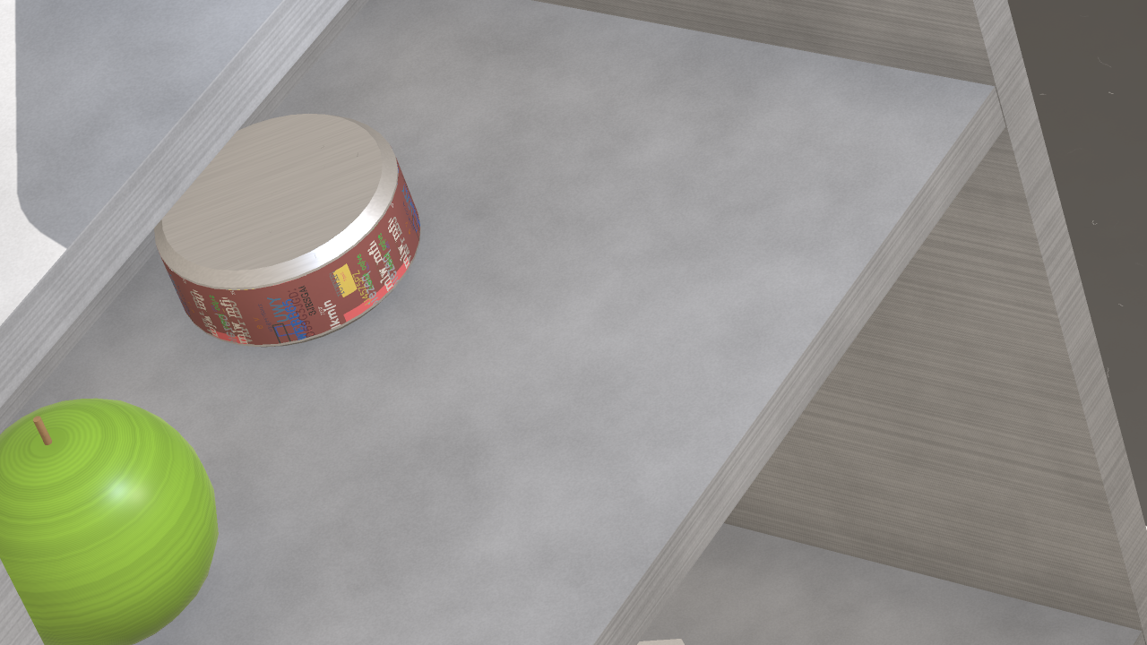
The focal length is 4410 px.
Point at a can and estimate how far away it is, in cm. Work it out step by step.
Pixel: (290, 231)
Edges: (171, 280), (404, 180)
Apparent span = sqrt((404 - 171)^2 + (280 - 180)^2) = 254 px
Actual span ≈ 8.4 cm
Depth = focal length * actual span / apparent span = 4410 * 8.4 / 254 = 145.8 cm
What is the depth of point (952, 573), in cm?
167.4
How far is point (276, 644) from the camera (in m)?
1.358
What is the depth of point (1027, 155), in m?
1.487
